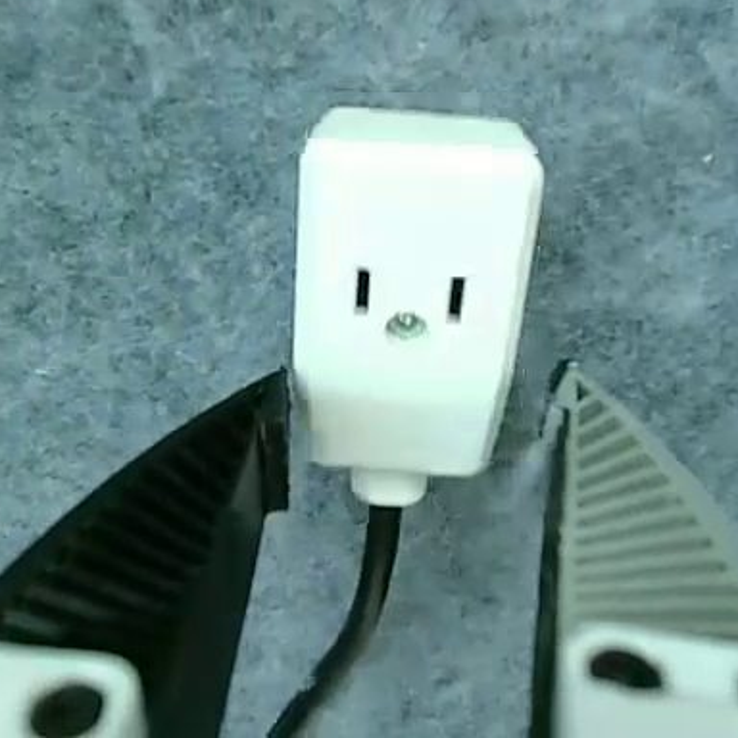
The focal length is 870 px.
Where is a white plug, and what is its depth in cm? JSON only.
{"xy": [418, 218], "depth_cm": 10.4}
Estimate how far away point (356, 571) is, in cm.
15.9
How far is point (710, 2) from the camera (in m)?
0.112
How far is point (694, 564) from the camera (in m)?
0.088
